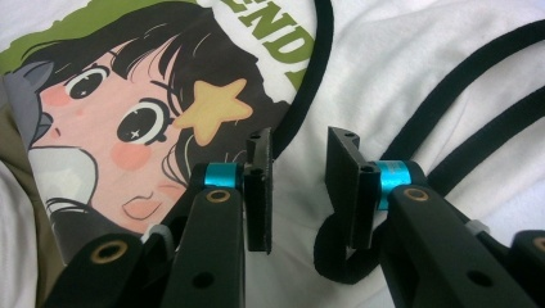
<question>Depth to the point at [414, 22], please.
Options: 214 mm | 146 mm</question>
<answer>146 mm</answer>
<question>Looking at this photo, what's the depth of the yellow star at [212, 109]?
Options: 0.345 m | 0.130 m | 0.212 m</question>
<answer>0.130 m</answer>
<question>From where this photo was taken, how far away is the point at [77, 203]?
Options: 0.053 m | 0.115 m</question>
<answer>0.115 m</answer>
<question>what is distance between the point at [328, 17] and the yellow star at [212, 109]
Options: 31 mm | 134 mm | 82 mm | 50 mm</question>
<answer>82 mm</answer>
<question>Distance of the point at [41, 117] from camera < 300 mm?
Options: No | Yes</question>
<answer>Yes</answer>
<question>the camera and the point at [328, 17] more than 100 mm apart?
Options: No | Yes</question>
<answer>Yes</answer>
